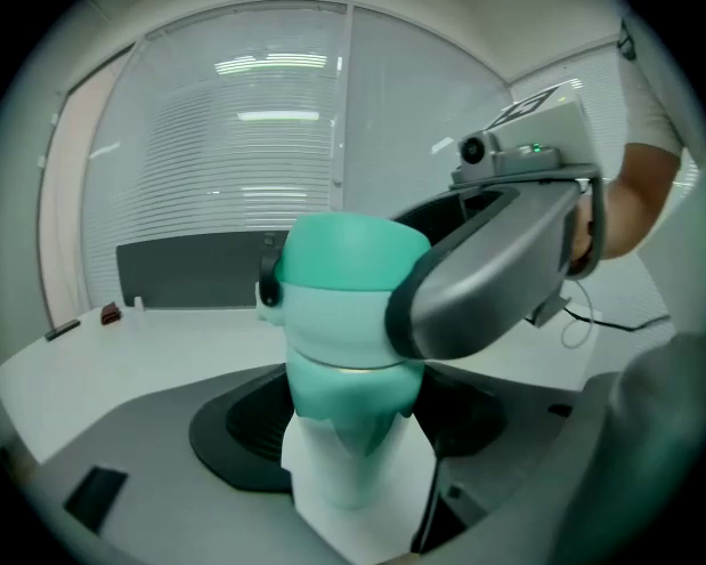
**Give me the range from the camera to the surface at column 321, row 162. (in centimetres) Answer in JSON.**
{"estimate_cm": 51.3}

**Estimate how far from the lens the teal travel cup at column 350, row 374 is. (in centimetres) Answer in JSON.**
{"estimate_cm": 5.1}

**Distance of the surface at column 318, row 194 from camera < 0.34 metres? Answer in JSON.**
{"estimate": false}

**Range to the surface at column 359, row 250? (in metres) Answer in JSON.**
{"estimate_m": 0.046}

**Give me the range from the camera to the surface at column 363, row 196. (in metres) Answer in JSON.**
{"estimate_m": 0.581}

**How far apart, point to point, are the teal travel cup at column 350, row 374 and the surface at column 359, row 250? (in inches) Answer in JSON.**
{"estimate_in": 1.5}

